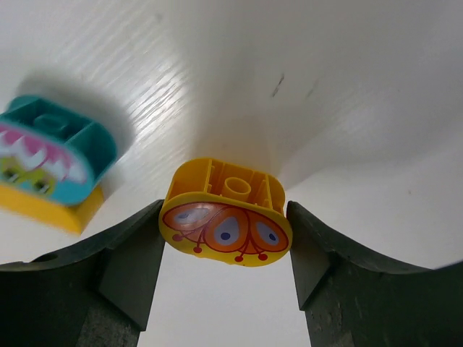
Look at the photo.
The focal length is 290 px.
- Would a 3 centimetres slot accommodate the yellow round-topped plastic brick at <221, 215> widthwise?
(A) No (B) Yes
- (A)
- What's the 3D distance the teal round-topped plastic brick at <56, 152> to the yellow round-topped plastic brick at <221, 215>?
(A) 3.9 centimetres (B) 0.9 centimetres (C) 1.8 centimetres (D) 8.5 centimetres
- (D)
